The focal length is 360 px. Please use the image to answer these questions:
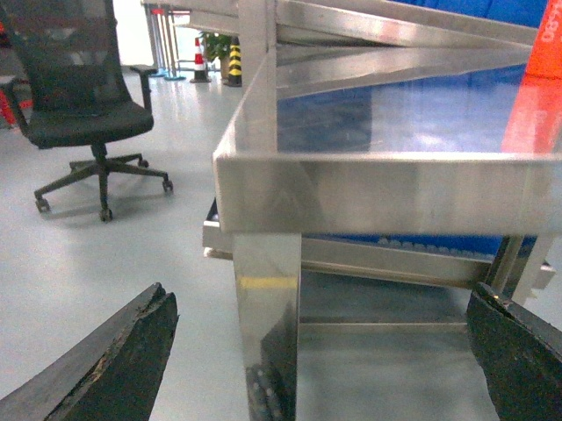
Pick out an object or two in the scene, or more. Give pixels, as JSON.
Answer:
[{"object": "black office chair", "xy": [83, 105]}]

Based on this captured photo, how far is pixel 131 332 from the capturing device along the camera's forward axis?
75mm

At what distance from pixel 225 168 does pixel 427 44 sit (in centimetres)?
65.5

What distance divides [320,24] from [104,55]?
1517 millimetres

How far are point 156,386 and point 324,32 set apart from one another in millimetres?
696

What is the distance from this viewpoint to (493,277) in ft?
3.047

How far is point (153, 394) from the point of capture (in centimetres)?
9.1

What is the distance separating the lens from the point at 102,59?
1729mm

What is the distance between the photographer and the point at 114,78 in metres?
1.791

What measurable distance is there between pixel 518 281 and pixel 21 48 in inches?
80.84

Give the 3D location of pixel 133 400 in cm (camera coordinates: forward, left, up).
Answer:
(7.9, 3.5, -4.1)

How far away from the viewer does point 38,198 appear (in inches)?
65.62

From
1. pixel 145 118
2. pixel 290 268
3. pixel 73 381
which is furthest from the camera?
pixel 145 118

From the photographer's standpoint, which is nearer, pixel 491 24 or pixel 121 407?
pixel 121 407

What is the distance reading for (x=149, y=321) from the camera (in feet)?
0.270

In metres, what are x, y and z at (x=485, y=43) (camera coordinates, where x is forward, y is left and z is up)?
(0.657, -0.373, 0.330)

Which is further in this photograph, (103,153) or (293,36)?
(103,153)

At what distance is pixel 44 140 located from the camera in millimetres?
1399
